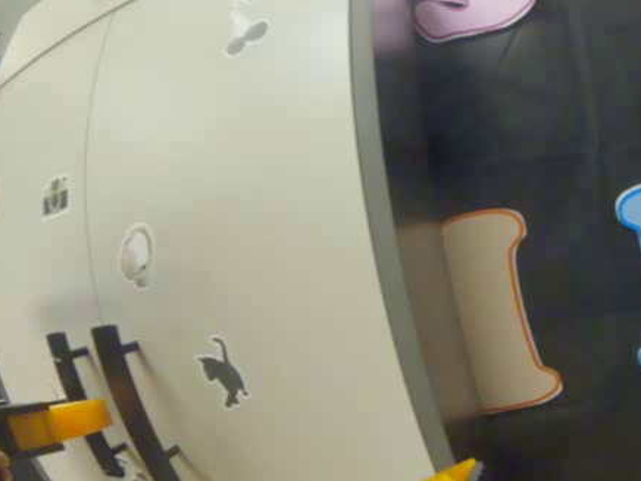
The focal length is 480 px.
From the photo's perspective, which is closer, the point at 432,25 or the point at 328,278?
the point at 328,278

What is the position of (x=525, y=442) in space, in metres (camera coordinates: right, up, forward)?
(0.094, -0.116, 0.201)

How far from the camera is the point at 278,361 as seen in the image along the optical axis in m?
0.115

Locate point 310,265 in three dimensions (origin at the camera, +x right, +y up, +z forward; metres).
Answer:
(-0.002, -0.006, 0.112)

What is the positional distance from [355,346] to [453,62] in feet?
0.549

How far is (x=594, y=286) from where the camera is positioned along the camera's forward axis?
0.610ft

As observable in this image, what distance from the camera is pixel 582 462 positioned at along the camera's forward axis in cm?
19.2

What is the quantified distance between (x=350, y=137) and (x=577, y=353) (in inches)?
6.40

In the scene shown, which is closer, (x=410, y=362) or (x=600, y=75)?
(x=410, y=362)

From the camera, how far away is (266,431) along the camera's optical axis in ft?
0.387

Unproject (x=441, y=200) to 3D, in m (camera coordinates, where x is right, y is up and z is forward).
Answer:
(0.055, 0.020, 0.209)

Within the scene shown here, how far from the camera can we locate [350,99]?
11.1 cm

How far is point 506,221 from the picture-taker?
20.0 centimetres

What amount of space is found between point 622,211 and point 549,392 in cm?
10.7

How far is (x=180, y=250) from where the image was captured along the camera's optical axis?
0.409 ft

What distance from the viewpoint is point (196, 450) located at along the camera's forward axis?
5.04 inches

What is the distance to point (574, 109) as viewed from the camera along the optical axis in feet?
0.619

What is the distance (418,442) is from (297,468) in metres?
0.036

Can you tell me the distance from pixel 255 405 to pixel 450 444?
0.052 metres

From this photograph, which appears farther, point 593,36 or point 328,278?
point 593,36

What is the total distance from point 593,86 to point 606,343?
0.471ft
